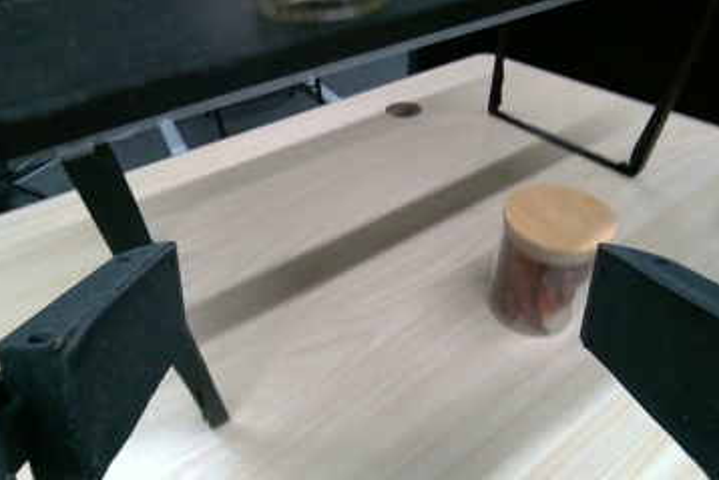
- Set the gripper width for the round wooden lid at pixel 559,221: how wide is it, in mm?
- 67 mm
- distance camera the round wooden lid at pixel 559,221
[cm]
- 27.5 cm
